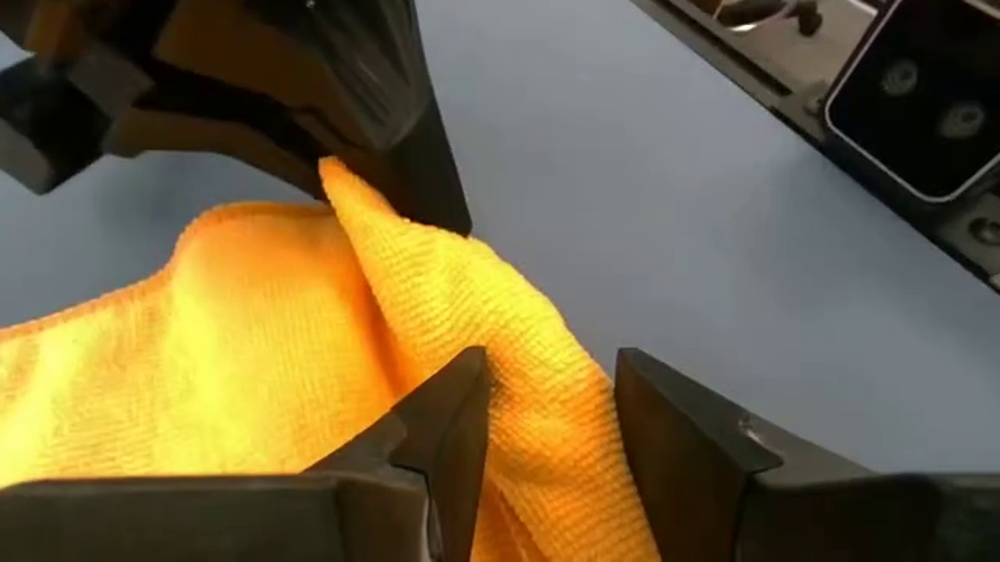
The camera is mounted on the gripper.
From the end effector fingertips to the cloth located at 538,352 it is 0.007 m.
